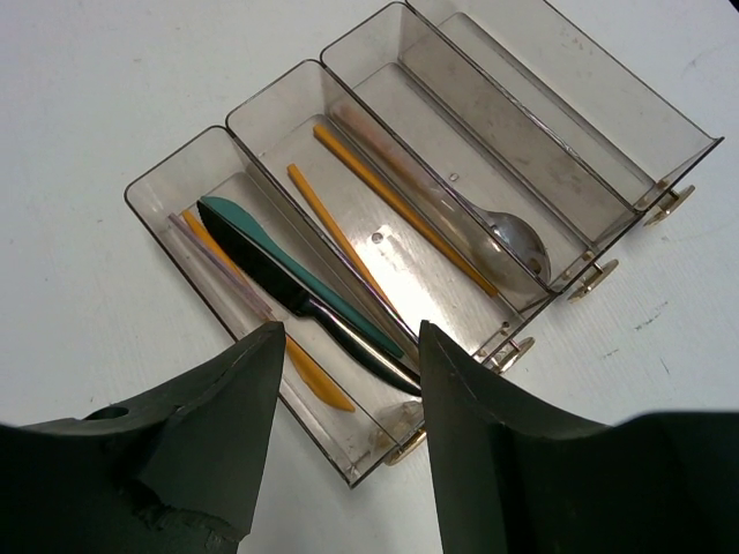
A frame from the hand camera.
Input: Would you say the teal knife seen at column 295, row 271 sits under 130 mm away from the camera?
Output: no
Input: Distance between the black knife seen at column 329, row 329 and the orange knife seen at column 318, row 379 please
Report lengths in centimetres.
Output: ~3.5 cm
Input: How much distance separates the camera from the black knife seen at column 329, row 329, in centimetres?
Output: 31.5 cm, roughly.
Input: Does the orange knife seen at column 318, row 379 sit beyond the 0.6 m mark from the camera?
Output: no
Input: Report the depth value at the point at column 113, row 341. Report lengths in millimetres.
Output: That's 317 mm.
